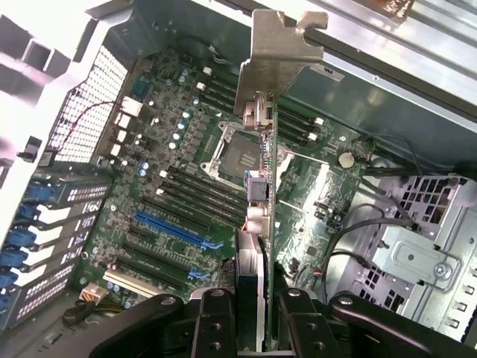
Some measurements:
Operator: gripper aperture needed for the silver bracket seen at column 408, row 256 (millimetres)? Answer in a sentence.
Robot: Side to side, the width of the silver bracket seen at column 408, row 256 is about 48 millimetres.
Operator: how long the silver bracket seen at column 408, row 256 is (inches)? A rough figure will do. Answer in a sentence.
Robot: End to end, the silver bracket seen at column 408, row 256 spans about 3 inches.
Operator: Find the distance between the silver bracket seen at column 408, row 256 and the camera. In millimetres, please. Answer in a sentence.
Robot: The silver bracket seen at column 408, row 256 sits 296 millimetres from the camera.
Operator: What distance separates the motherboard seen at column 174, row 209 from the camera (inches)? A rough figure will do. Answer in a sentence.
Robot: The range from the camera to the motherboard seen at column 174, row 209 is 14 inches.
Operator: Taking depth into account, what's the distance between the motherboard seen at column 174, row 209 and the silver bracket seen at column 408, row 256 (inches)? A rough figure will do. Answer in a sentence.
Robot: The 3D distance between the motherboard seen at column 174, row 209 and the silver bracket seen at column 408, row 256 comes to 10 inches.
